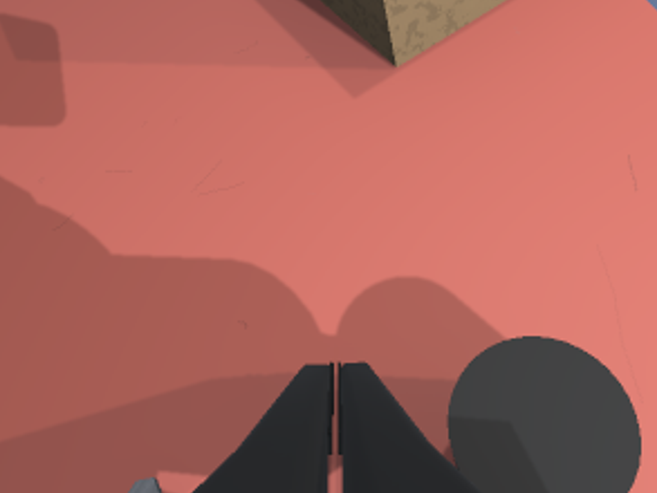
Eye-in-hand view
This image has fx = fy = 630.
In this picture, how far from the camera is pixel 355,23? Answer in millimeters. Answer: Approximately 202 millimeters.
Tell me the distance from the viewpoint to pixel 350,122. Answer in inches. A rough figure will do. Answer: It's about 7 inches away.
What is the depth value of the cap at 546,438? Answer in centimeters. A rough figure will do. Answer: 11 centimeters.
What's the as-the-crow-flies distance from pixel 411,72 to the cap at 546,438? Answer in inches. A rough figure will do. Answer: I'd say 5 inches.
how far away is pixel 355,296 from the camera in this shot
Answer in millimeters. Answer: Pixel 355,296 sits about 159 millimeters away.
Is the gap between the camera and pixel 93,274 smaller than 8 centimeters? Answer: No
